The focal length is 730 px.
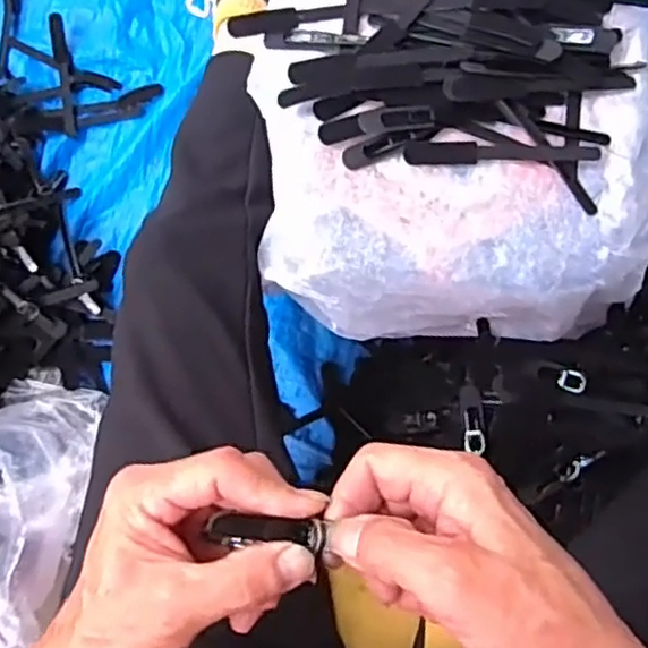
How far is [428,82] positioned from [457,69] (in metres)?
0.023

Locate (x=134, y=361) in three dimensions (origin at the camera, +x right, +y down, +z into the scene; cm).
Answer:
(-12.8, 2.2, 51.1)

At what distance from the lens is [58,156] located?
84.1cm

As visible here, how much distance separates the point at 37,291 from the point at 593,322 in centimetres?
55.1

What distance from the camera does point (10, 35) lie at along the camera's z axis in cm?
85.9

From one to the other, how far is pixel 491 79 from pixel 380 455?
0.353m

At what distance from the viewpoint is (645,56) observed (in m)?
0.549

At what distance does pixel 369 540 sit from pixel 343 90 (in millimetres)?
375

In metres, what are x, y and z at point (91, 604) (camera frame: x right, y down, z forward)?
(-0.088, 0.104, 0.297)

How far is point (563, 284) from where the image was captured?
1.773 feet

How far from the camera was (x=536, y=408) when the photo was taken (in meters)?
0.628

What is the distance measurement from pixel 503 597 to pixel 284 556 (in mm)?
85

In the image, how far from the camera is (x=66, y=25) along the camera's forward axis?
0.846 m

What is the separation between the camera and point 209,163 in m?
0.614

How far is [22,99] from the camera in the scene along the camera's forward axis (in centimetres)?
83.0

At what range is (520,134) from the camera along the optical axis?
55.2 cm

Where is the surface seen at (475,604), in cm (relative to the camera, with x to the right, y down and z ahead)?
(4.9, 8.9, 24.7)
